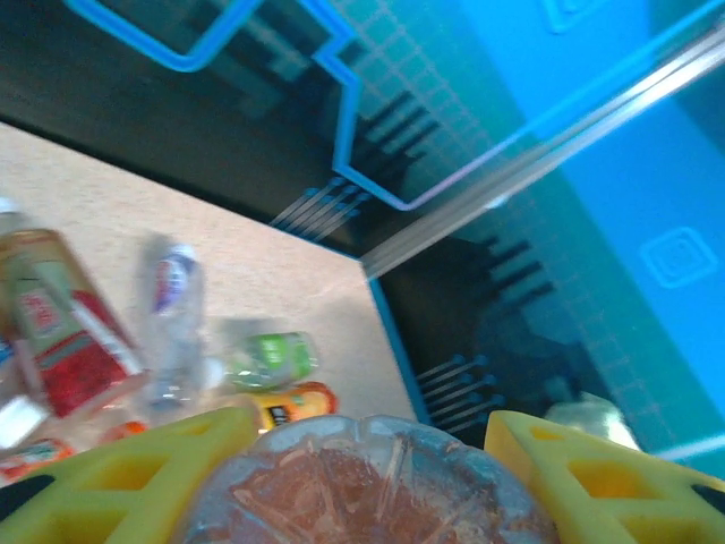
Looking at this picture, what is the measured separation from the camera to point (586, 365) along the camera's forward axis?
69.3 centimetres

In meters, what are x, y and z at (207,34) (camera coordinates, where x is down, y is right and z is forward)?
(-0.230, -0.150, 0.425)

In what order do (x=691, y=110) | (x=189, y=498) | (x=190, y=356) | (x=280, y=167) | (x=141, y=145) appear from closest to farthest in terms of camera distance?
(x=189, y=498) < (x=190, y=356) < (x=141, y=145) < (x=280, y=167) < (x=691, y=110)

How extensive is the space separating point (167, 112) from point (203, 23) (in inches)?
4.34

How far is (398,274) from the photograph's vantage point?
0.923 meters

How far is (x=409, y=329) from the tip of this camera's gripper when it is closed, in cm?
80.2

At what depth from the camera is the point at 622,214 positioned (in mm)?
703

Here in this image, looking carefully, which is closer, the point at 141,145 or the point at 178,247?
the point at 178,247

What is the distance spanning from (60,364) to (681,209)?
2.602 feet

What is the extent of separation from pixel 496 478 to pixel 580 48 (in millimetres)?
701

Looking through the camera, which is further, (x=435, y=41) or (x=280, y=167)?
(x=280, y=167)

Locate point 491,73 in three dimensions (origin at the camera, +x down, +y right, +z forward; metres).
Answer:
(-0.269, 0.175, 0.596)

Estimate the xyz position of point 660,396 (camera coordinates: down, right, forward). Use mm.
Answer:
(180, 432, 631)

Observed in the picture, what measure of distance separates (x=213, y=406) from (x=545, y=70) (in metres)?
0.613

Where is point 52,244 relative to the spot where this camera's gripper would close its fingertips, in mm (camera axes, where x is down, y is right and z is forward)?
(-55, -236, 238)

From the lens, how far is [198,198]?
0.613m

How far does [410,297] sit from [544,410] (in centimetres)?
32.1

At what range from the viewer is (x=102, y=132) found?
0.473 m

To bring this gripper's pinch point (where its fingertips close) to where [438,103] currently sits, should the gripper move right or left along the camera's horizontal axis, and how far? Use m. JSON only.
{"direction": "right", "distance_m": 0.106}

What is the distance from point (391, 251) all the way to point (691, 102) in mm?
554

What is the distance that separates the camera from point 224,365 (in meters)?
0.434

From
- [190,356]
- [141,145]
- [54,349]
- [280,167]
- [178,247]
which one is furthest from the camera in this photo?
[280,167]

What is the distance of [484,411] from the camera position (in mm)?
770

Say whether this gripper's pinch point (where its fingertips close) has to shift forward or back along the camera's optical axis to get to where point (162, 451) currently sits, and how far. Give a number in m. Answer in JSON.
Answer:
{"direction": "back", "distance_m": 0.022}

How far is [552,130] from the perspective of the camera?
0.758 metres

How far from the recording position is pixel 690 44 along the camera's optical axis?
0.659 meters

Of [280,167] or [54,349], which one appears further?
[280,167]
